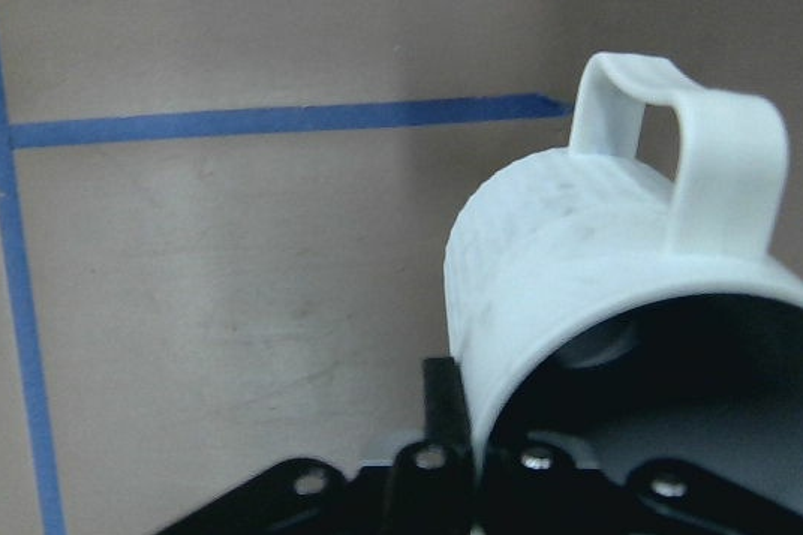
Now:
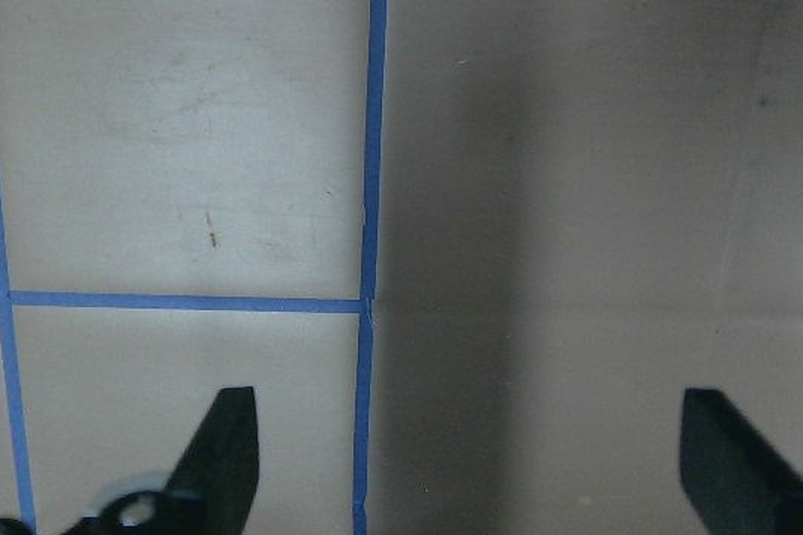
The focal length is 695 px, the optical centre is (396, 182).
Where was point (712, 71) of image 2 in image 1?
out of view
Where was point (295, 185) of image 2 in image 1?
hidden
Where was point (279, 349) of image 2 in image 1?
out of view
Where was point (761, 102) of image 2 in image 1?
out of view
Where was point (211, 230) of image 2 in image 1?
out of view
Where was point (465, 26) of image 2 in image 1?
hidden
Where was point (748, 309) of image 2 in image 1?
out of view
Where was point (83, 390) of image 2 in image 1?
out of view
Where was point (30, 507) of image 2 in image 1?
out of view
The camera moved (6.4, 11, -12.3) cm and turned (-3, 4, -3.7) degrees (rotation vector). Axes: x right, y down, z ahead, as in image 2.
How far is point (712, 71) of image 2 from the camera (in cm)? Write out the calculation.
Same point in image 1: out of view, so can't triangulate
Depth: about 43.4 cm
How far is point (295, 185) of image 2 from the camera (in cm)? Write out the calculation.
Same point in image 1: hidden, so can't triangulate
Depth: about 44.5 cm
